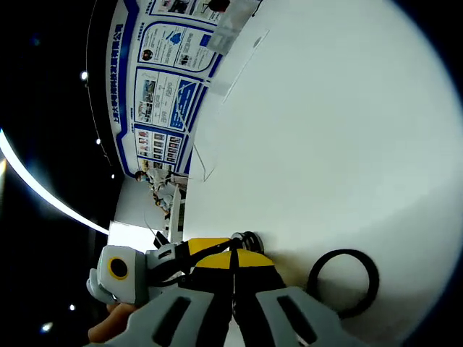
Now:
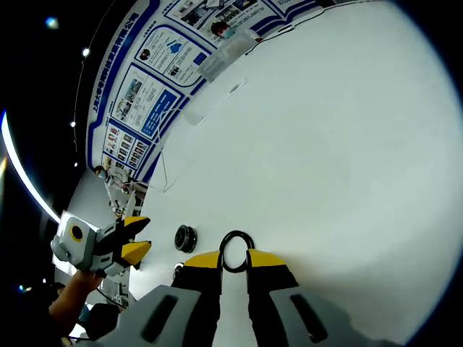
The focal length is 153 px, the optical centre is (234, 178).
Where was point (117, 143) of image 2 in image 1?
[149, 144]
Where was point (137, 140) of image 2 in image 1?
[168, 136]
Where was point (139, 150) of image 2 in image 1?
[174, 144]
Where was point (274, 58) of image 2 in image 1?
[289, 1]
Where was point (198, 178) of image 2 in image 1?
[245, 155]
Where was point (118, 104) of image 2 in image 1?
[138, 108]
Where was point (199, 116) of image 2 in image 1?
[227, 84]
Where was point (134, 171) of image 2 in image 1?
[174, 166]
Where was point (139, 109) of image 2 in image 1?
[162, 106]
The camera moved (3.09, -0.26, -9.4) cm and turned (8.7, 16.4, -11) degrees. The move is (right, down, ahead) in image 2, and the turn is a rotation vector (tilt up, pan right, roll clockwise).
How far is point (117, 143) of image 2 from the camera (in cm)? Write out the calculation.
In image 1: (149, 144)
Lens distortion: too large to triangulate
Depth ≈ 247.4 cm
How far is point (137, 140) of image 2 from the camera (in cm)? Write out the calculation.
In image 1: (168, 136)
Lens distortion: too large to triangulate
Depth ≈ 251.8 cm
